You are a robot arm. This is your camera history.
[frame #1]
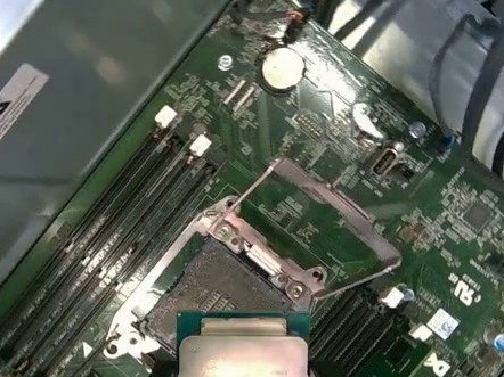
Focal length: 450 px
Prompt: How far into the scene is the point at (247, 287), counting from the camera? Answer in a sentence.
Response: Relative to the camera, the point at (247, 287) sits at a depth of 0.222 m.

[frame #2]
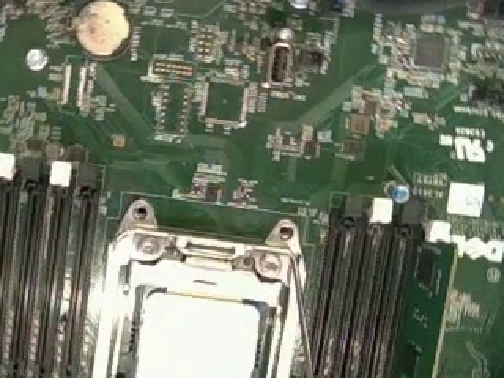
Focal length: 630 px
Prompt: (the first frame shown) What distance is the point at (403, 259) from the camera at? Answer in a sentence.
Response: In camera coordinates, the point at (403, 259) has a depth of 0.234 m.

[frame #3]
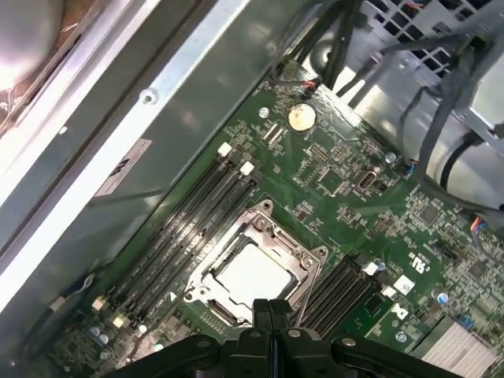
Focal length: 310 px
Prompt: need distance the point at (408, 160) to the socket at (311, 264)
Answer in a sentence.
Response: The 3D distance between the point at (408, 160) and the socket at (311, 264) comes to 0.102 m.

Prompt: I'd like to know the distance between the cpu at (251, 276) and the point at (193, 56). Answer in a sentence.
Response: The direct distance between the cpu at (251, 276) and the point at (193, 56) works out to 0.182 m.

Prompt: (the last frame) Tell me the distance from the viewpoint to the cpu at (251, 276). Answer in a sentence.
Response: The cpu at (251, 276) sits 0.237 m from the camera.

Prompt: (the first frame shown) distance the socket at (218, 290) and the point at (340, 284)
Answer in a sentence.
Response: The socket at (218, 290) and the point at (340, 284) are 0.062 m apart.

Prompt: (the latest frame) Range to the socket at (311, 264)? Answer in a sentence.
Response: The z-distance from the camera to the socket at (311, 264) is 0.238 m.

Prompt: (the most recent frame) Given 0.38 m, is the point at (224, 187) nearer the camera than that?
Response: Yes

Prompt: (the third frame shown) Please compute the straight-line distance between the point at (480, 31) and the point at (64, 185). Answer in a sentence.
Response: In the real scene, the point at (480, 31) and the point at (64, 185) are separated by 0.227 m, point to point.

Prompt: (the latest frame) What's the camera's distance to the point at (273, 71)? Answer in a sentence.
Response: The point at (273, 71) appears at a camera distance of 0.225 m.

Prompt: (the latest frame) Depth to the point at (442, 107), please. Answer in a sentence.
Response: The point at (442, 107) appears at a camera distance of 0.168 m.

